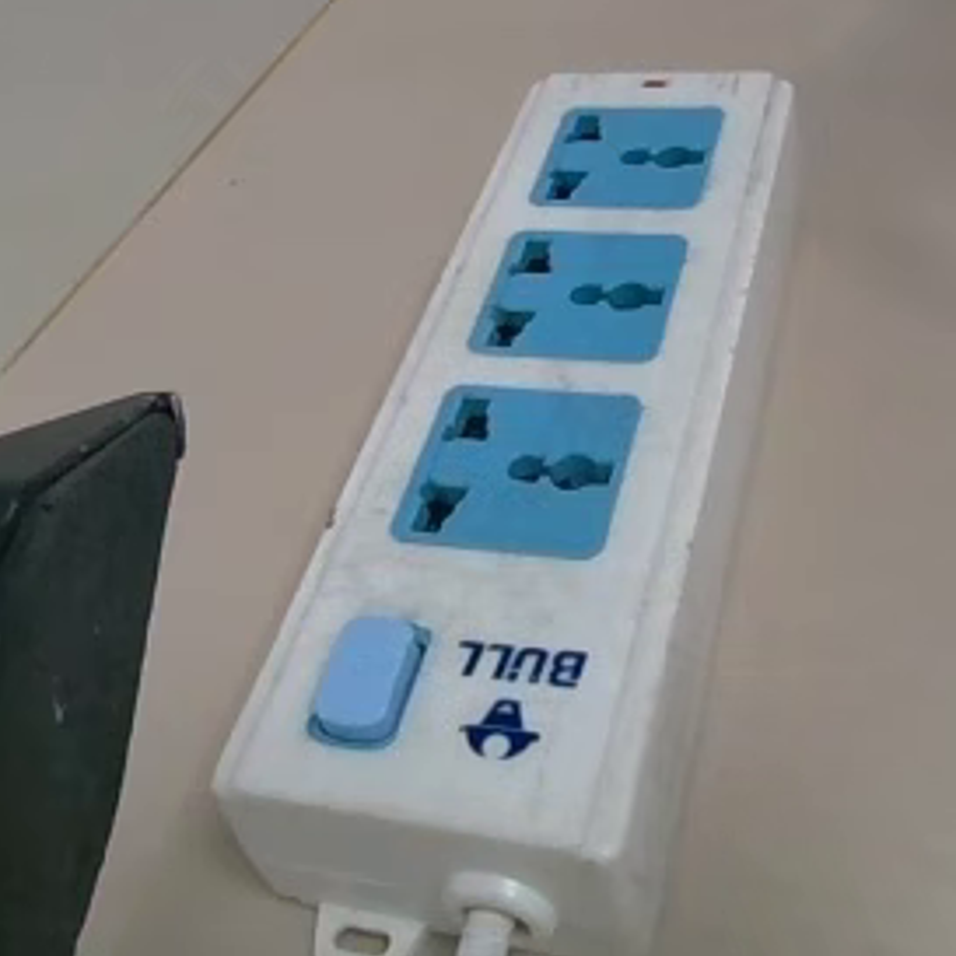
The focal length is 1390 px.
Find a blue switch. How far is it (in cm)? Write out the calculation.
Location: (369, 674)
Edge pixels: (343, 745), (391, 617)
Size in the image = sqrt((391 - 343)^2 + (745 - 617)^2) = 137 px
Real size: about 1.9 cm
Distance = focal length * real size / size in the image = 1390 * 1.9 / 137 = 19.3 cm
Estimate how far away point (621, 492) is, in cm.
21.0
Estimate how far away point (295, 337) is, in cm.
30.9
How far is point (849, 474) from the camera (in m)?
0.250
